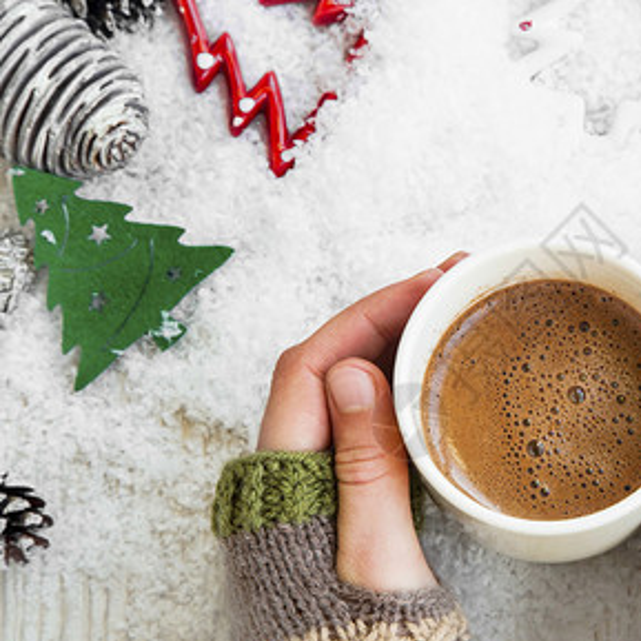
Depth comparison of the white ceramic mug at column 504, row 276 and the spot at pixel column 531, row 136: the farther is the spot at pixel column 531, row 136.
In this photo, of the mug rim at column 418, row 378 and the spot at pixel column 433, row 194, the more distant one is the spot at pixel column 433, row 194.
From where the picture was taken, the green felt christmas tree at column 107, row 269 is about 59.3 cm away.
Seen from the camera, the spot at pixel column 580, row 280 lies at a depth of 51.3 cm.
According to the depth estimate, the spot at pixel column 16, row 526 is 56.5 cm from the camera.
